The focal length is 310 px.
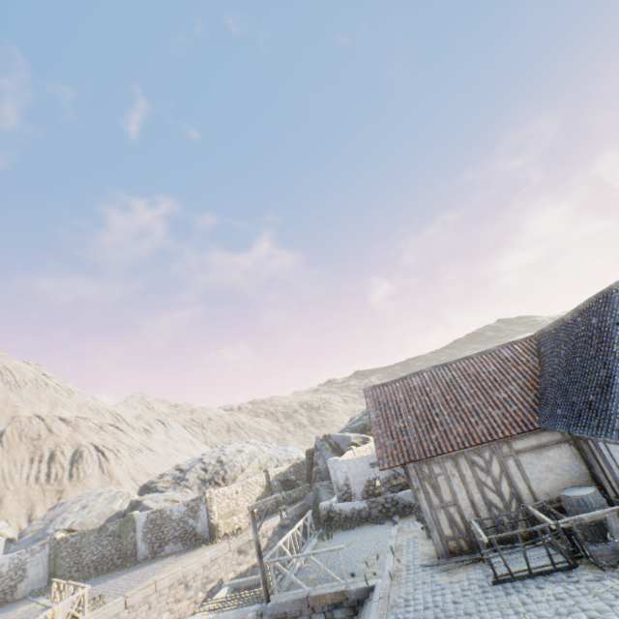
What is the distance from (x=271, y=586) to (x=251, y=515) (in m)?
2.45

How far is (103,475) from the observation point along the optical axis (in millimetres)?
49281

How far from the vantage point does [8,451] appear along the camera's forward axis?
5031cm

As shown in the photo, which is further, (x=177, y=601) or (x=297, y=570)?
(x=177, y=601)

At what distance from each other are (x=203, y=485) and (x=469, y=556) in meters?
27.3

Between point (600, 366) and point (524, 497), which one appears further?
point (524, 497)

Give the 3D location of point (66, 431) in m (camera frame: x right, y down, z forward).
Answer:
(-45.90, 23.09, 58.41)

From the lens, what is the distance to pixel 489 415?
36.3 feet

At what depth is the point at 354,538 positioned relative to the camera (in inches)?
561

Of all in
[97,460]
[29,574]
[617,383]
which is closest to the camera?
[617,383]

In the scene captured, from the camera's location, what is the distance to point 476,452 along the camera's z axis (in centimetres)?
1039

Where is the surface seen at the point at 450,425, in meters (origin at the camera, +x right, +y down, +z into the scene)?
(5.15, 4.23, 11.32)

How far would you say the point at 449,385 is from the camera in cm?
1291

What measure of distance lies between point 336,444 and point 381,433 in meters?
17.4

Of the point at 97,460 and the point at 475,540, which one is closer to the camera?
the point at 475,540

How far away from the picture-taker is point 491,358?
13359 millimetres

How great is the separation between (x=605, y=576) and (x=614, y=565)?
18.6 inches

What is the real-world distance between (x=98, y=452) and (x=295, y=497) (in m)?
45.0

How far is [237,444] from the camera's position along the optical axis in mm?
39344

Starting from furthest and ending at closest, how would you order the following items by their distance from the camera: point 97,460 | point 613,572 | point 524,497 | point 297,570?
point 97,460
point 297,570
point 524,497
point 613,572

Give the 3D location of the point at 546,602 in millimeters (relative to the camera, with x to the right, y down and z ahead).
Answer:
(5253, 6473, 6848)

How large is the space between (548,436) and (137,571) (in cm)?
2471

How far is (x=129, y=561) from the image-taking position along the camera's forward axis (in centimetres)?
2222
